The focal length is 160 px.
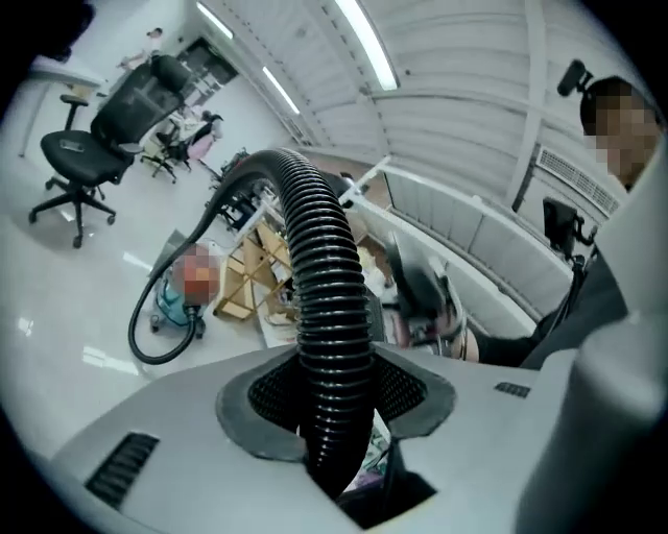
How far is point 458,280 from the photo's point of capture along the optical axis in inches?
35.41

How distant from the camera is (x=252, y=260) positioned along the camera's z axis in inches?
49.68

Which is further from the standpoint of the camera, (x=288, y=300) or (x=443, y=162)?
(x=443, y=162)

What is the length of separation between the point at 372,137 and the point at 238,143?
4.03 m

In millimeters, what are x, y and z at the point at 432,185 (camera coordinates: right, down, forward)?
(728, -618, 1014)

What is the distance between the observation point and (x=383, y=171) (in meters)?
1.34

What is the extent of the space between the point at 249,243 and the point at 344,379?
1667 mm

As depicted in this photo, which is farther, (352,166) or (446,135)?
(352,166)

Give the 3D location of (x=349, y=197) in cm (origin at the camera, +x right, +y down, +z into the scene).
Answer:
(11.7, -62.8, 136.8)

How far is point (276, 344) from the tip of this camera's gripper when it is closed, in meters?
1.25

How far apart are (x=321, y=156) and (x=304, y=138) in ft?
4.86

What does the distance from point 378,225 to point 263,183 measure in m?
1.96

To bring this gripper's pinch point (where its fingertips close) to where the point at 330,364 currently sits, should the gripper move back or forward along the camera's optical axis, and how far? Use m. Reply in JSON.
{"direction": "back", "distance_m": 0.041}

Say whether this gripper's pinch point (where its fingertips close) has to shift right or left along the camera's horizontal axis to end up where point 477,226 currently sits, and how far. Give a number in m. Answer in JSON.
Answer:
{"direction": "right", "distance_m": 1.034}

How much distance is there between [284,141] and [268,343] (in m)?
5.87

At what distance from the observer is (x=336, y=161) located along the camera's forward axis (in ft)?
10.29

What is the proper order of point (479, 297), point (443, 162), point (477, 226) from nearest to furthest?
point (479, 297), point (477, 226), point (443, 162)

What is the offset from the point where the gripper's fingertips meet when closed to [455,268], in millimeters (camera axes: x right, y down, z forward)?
(720, -41, 725)

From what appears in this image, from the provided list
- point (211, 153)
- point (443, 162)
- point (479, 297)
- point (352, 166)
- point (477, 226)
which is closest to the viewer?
point (479, 297)

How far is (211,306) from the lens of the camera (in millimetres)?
1062

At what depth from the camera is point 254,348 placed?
1.12 meters

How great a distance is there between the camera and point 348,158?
9.592ft

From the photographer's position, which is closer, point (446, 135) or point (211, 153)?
point (446, 135)

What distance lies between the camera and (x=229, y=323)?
109.2cm

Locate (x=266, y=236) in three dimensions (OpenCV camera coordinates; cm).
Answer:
(-57.0, -25.0, 122.5)

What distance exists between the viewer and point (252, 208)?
230.2 centimetres

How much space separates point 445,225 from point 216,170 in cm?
584.2
